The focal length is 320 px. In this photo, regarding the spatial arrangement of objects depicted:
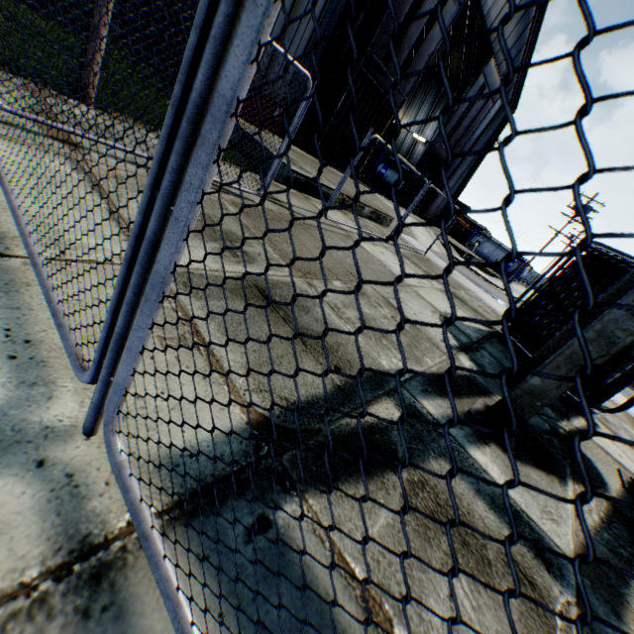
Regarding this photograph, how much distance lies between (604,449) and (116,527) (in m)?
7.44

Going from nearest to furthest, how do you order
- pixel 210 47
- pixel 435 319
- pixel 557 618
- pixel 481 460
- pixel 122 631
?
pixel 210 47 → pixel 122 631 → pixel 557 618 → pixel 481 460 → pixel 435 319

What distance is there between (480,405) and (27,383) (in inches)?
172

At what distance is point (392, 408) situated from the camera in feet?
9.82

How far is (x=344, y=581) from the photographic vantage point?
1.56 metres

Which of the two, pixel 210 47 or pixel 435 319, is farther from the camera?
pixel 435 319

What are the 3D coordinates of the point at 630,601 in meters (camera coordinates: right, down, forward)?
(2.60, 2.36, 2.63)

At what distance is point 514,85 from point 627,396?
2388 cm

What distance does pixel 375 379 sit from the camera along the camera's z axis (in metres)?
3.24

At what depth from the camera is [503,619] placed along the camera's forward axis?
1.87 metres

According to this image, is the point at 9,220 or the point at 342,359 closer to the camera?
the point at 9,220

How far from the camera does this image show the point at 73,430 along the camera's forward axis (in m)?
1.45

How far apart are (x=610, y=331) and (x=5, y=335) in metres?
4.68

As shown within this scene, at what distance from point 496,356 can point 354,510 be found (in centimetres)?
593

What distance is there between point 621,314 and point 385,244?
770 centimetres

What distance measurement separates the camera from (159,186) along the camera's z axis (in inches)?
38.8

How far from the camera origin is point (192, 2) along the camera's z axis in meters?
11.9

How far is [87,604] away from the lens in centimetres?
107

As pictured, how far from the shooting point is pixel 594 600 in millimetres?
2410

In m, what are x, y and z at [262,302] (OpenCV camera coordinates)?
(-0.56, -0.15, 3.23)

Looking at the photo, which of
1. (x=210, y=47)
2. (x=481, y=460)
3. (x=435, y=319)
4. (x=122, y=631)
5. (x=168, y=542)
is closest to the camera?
(x=210, y=47)

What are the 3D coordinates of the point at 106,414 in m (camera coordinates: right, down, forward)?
(-0.85, 0.40, 1.29)

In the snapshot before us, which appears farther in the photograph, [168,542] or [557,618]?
[557,618]
